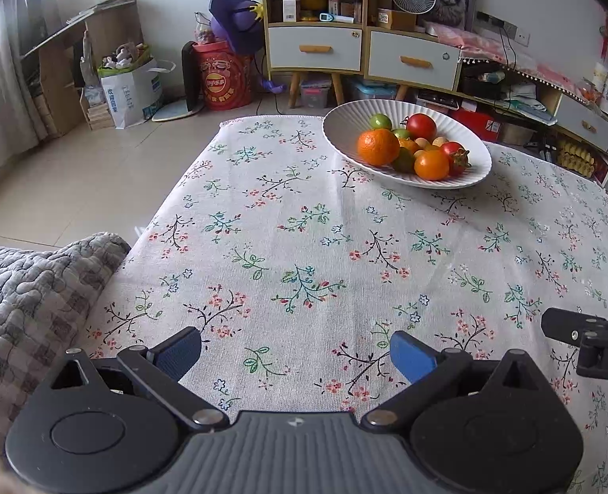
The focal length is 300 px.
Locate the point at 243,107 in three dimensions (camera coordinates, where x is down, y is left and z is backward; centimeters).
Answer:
(-64.4, 27.1, -122.7)

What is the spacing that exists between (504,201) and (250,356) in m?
0.333

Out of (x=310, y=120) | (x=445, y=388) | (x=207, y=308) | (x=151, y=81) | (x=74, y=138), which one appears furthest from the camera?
(x=74, y=138)

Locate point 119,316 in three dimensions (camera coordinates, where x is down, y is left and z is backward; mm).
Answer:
(57, 157, -210)

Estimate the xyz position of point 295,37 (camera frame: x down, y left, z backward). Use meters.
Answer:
(-0.801, 0.026, -0.918)

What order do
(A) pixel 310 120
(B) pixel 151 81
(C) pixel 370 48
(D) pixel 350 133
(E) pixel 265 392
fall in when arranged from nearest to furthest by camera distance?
(E) pixel 265 392 → (D) pixel 350 133 → (A) pixel 310 120 → (C) pixel 370 48 → (B) pixel 151 81

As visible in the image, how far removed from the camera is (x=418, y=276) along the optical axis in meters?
0.234

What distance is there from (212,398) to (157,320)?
0.268ft

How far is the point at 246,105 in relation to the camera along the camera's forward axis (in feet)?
4.058

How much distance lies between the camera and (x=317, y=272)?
23.8 cm

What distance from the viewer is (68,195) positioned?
2.943ft

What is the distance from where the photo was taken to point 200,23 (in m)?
0.970

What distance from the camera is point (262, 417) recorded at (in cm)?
5.8

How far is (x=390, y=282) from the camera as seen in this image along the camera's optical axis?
0.231 m

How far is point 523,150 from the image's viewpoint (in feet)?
3.441

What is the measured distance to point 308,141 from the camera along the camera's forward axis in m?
0.379

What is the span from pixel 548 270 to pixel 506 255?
0.206ft

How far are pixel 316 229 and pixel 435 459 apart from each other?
236 mm

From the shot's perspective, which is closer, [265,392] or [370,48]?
[265,392]

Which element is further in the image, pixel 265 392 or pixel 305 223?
pixel 305 223

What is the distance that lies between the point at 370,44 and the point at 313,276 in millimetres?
1059

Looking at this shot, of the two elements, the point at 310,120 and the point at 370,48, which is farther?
the point at 370,48

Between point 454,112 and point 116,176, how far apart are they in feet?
4.574
